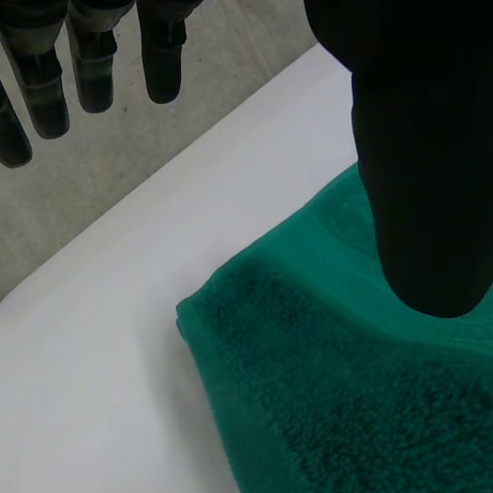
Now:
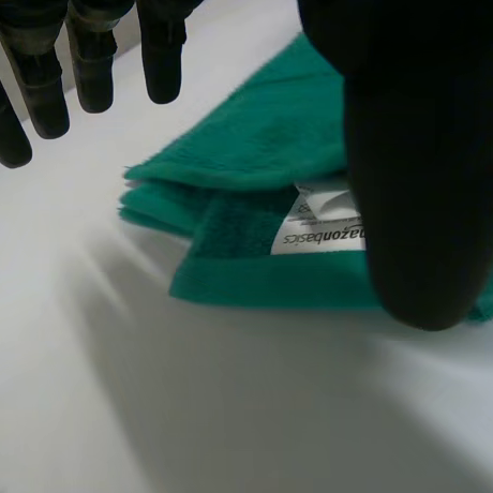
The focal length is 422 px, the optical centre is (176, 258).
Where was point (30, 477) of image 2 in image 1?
out of view
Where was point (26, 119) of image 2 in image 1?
[210, 128]
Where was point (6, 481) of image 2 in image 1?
out of view
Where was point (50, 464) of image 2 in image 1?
out of view
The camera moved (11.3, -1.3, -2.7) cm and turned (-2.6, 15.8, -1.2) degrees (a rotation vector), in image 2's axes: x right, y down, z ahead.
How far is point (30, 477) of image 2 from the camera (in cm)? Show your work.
Same point in image 1: out of view, so can't triangulate
Depth by eye ≈ 15.6 cm
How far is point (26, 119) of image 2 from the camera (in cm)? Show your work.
Same point in image 1: (210, 128)
Lens distortion: small
With the camera's turn undone = (210, 128) rotated by (2.6, -15.8, 1.2) degrees = (95, 104)
Shift in x = 95 - 26 = 69 px
Pixels from centre = 95 - 176 = -81 px
Depth = (focal length * move right - pixels from centre * move ahead) / shift = (422 * 11.3 - (-81) * (-2.7)) / 69 = (4768.6 - 218.7) / 69 = 4549.9 / 69 = 65.9 cm
